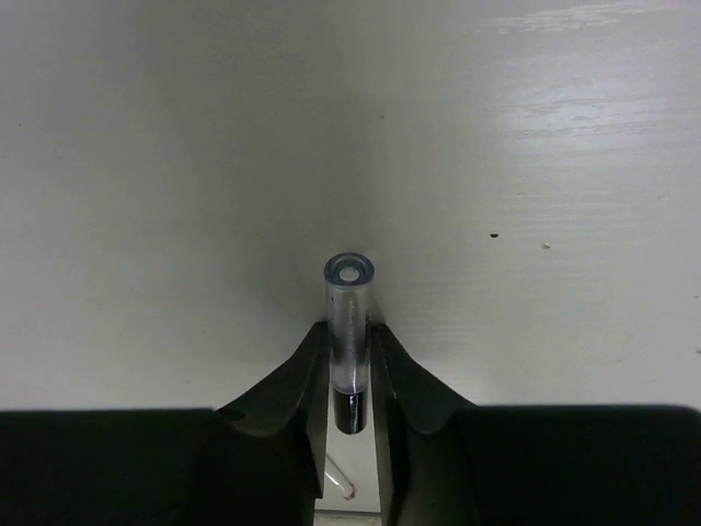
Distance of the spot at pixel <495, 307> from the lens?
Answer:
134 mm
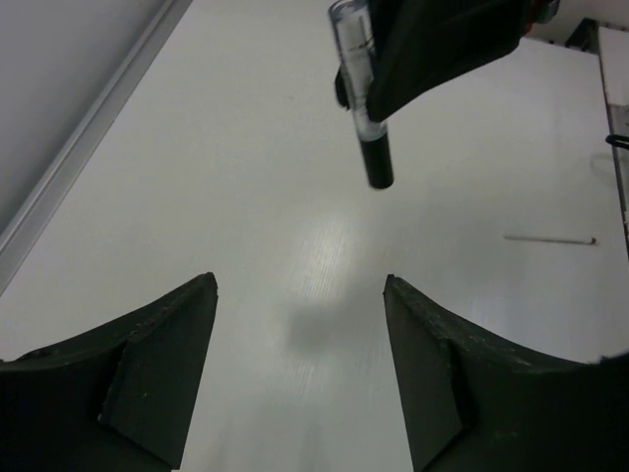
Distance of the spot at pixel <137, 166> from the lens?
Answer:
494 mm
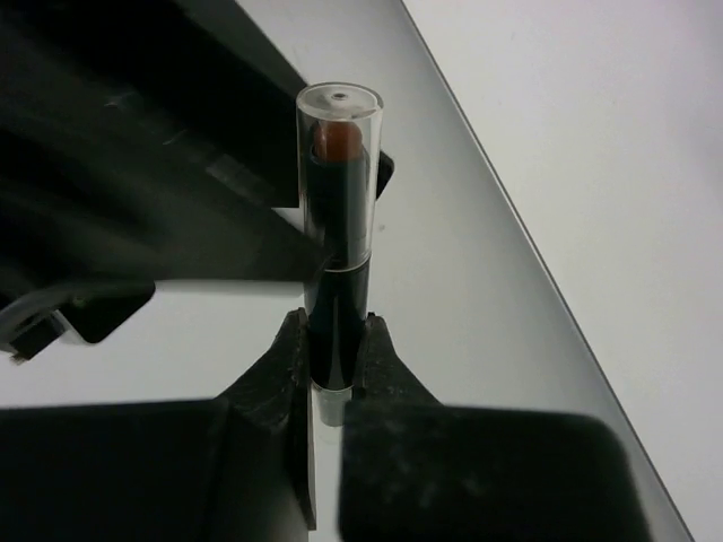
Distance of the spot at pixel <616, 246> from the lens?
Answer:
348 mm
